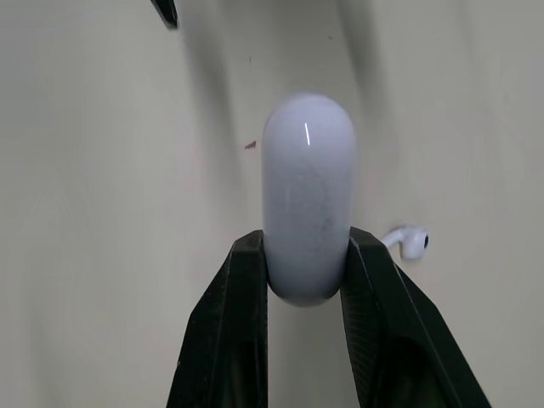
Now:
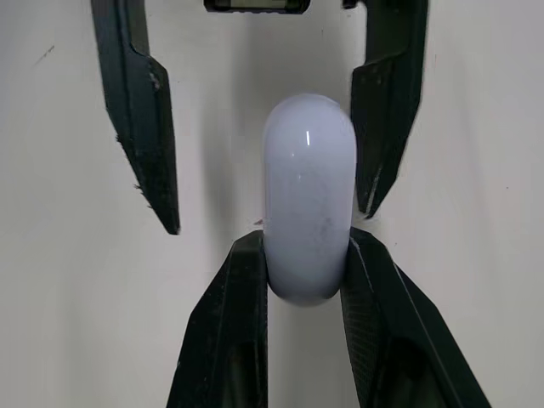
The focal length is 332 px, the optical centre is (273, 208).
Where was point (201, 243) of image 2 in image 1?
[159, 145]
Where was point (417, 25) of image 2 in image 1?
moved
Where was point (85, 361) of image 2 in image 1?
[33, 282]
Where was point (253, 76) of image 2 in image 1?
out of view
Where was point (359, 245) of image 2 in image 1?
on the gripper
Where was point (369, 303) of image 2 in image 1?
on the gripper
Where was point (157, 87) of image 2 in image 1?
moved
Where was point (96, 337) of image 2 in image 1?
[44, 255]
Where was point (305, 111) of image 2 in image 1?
moved
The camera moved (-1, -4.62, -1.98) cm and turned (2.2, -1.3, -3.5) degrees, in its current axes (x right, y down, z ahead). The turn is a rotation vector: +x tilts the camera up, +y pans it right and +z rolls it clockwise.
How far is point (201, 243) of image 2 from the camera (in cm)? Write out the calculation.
Same point in image 1: (159, 145)
Lens distortion: small
Without the rotation = (159, 145) rotated by (-2.2, 1.3, 3.5) degrees = (172, 152)
Disparity in y = 152 - 243 = -91 px
Pixels from centre = 152 - 208 = -56 px
Depth = (focal length × move down - pixels from centre × move ahead) / disparity = (332 × (-4.62) - (-56) × (-1.98)) / (-91) = (-1533.84 - 110.88) / (-91) = -1644.72 / (-91) = 18.1 cm
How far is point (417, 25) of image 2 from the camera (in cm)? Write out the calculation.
Same point in image 1: it moved, so can't triangulate
Depth by eye ≈ 8.6 cm
